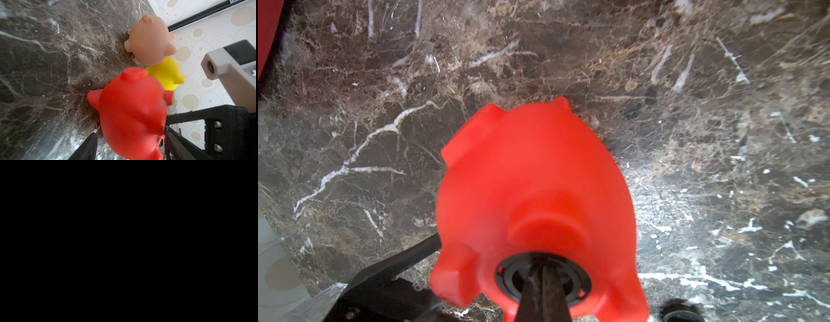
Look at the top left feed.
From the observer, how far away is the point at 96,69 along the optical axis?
175mm

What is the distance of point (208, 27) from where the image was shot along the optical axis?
2.163 feet

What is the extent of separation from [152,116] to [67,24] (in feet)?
0.53

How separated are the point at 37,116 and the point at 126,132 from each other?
0.307 ft

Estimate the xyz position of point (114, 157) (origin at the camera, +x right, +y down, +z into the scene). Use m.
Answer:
(-0.024, 0.133, 0.176)

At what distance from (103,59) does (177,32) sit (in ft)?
2.58

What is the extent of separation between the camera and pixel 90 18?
7.17 inches

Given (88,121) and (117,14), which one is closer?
(88,121)

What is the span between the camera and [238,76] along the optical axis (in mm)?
108

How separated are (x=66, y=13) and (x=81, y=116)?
142 mm

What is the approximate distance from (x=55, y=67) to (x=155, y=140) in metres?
0.14

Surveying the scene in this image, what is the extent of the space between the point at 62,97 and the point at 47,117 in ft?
0.08

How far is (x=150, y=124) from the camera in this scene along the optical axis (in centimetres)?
9.6

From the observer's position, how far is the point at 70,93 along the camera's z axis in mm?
133

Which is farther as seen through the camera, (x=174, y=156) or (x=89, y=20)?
(x=89, y=20)

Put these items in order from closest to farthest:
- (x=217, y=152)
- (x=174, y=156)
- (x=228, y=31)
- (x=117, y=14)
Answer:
(x=174, y=156) < (x=217, y=152) < (x=117, y=14) < (x=228, y=31)

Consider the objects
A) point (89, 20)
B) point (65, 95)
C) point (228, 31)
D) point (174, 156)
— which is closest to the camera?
point (174, 156)

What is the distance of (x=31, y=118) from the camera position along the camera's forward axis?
3.91 inches

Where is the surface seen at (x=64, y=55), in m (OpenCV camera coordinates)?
(-0.085, -0.030, 0.134)

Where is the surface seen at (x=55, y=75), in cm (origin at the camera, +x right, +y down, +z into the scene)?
(-8.9, -0.5, 12.2)

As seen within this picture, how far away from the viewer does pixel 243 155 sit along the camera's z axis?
81 millimetres

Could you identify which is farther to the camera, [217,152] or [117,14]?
[117,14]

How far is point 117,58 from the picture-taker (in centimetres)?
22.7
